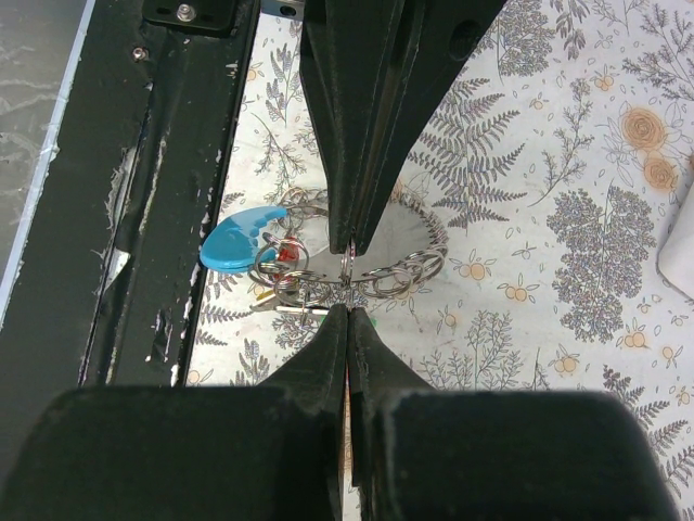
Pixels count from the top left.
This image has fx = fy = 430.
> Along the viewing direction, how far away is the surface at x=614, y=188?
34.0 centimetres
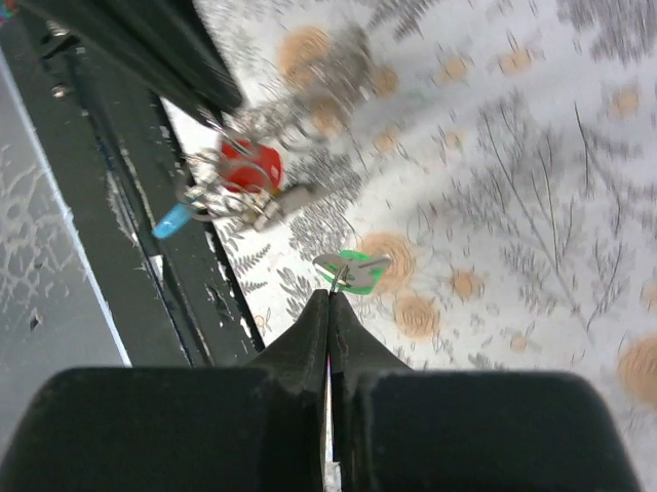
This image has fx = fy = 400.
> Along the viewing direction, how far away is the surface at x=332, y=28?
25.8 centimetres
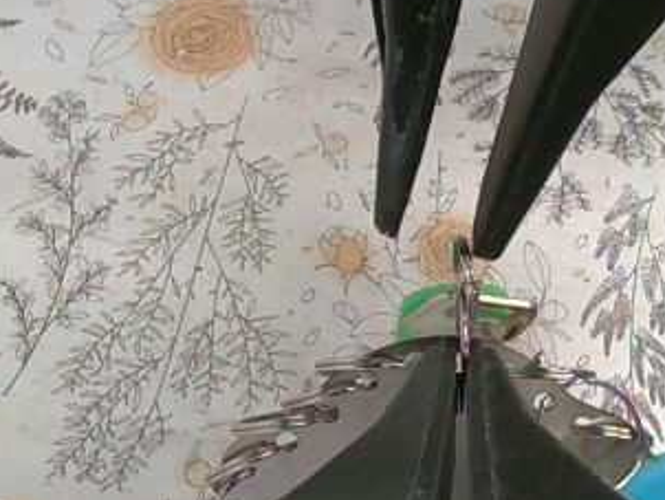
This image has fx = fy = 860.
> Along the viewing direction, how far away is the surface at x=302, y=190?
32.4 centimetres
